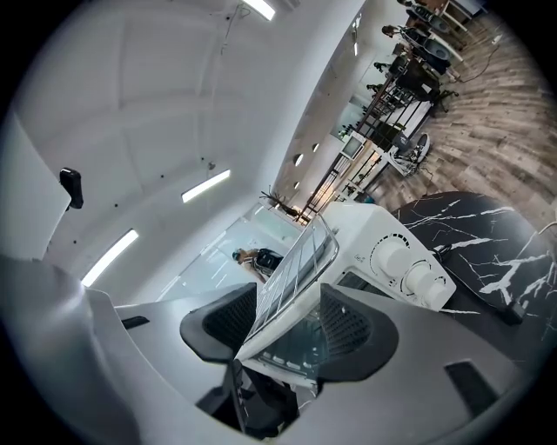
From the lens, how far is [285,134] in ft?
9.046

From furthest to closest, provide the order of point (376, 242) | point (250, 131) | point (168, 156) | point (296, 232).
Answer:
point (296, 232) > point (250, 131) > point (168, 156) > point (376, 242)

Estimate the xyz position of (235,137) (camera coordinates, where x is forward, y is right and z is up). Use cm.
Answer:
(296.1, -127.7, 223.0)

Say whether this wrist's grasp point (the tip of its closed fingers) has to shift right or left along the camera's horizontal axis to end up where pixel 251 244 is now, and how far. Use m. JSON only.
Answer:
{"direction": "left", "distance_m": 0.820}

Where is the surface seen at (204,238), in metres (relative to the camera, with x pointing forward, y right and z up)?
(2.926, -1.971, -0.377)

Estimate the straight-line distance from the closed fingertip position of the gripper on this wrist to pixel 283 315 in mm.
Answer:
92

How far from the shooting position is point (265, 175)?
3.786 metres

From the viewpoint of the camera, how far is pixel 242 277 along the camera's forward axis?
271.7 centimetres

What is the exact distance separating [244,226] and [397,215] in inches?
135.81

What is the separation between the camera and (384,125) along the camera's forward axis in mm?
1935

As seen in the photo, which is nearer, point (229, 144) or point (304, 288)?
point (304, 288)

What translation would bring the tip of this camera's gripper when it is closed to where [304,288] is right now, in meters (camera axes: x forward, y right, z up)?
(0.049, 0.032, -0.030)

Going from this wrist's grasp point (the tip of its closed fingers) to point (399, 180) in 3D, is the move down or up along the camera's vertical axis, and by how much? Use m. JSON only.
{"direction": "up", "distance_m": 0.720}

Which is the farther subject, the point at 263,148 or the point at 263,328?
the point at 263,148

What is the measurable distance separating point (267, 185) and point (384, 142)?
326.1cm

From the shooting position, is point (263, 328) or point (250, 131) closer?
point (263, 328)

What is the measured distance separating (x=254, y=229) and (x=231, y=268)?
122.5 cm

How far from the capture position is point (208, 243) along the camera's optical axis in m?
2.887

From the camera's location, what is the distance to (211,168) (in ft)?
7.101

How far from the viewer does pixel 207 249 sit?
279.7 cm

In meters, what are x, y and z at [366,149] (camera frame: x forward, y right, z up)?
(1.618, 1.221, 1.104)

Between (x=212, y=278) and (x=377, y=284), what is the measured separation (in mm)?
3073

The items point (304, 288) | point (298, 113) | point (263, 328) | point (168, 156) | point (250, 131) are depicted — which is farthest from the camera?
point (250, 131)

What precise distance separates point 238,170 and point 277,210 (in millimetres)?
1739

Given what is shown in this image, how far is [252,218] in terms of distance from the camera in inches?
147.93

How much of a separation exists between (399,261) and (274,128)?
3578 mm

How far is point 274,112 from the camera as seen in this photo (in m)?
2.501
